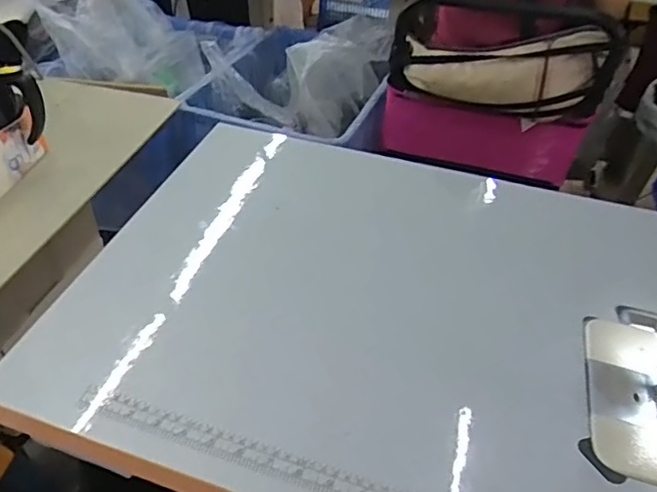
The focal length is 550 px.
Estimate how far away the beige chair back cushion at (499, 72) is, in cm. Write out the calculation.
Opposite edges: (400, 73), (621, 62)
Physical span ≈ 43.5 cm
Span in pixels = √((621 - 400)² + (73 - 62)²) = 221 px
Distance = focal length × physical span / span in pixels = 550 × 43.5 / 221 = 108.3 cm
